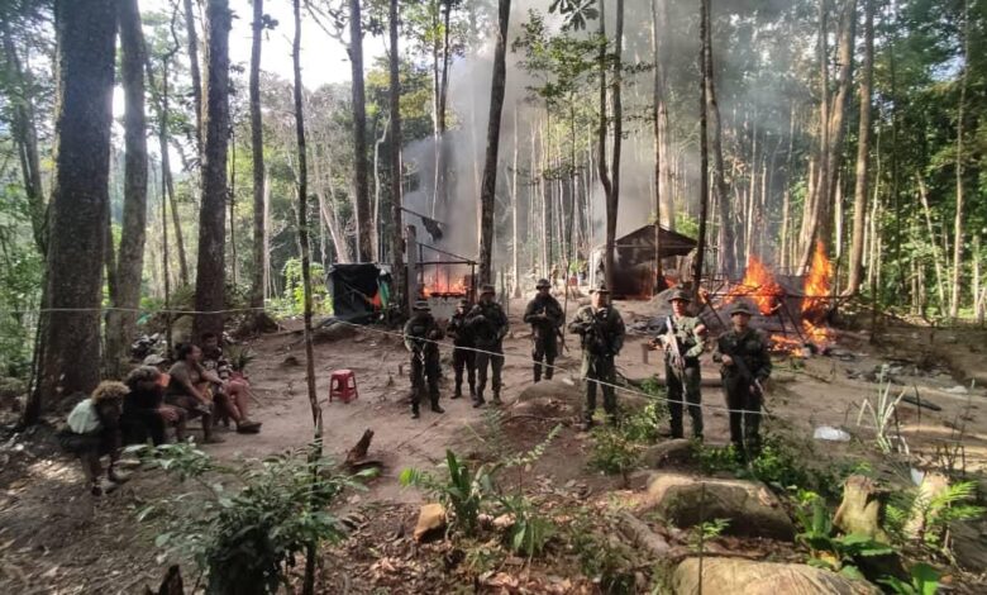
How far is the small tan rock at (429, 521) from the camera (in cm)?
383.4
